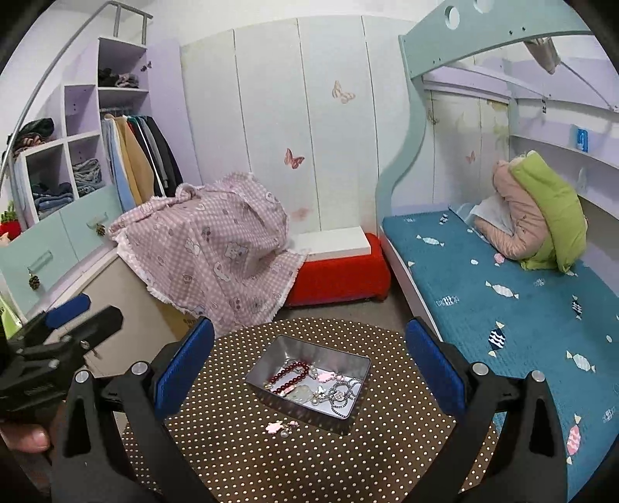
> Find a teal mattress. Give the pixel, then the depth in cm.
(502, 302), 69.4 cm
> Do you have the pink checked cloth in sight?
yes
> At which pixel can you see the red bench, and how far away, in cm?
(340, 275), 132.8 cm
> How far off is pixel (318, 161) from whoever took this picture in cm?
137.9 cm
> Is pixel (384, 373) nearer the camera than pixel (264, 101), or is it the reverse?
pixel (384, 373)
